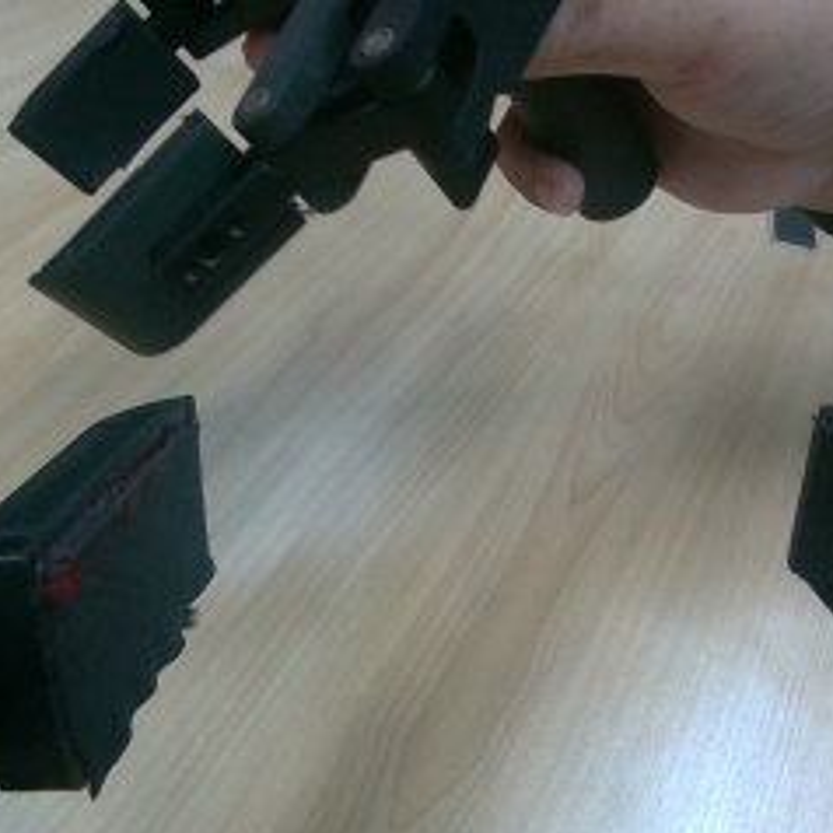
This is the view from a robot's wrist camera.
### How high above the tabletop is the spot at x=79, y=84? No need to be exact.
Its height is 0.14 m.

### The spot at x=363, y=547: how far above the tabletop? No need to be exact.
Its height is 0.00 m.

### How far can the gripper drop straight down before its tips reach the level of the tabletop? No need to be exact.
I'd estimate 0.15 m.

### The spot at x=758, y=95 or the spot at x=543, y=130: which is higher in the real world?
It's the spot at x=758, y=95.

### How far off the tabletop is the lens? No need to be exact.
It's 0.24 m up.

